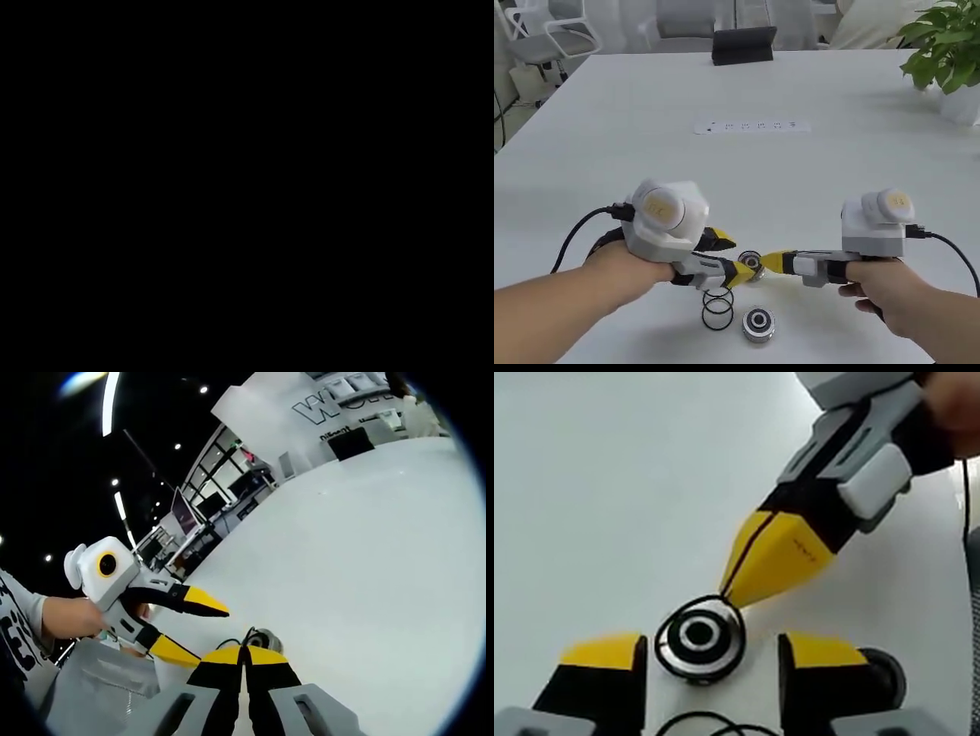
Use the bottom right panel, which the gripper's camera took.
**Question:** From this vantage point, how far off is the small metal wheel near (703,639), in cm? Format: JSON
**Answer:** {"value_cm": 16.5}

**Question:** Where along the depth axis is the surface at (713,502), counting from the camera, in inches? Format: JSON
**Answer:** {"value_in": 10.2}

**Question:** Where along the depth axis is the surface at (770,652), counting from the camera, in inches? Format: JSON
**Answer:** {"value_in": 7.2}

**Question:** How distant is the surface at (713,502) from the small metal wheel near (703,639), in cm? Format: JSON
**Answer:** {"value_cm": 12.5}

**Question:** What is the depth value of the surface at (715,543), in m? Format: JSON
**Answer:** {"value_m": 0.233}

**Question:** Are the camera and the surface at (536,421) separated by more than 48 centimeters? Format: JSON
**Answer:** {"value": false}

